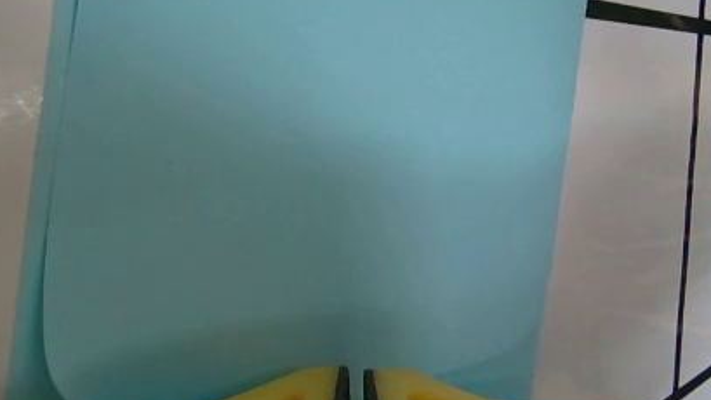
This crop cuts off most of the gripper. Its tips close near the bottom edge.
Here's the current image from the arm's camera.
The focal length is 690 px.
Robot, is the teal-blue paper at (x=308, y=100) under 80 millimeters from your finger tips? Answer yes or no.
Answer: Yes
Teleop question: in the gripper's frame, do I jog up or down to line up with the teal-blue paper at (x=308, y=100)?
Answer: Up
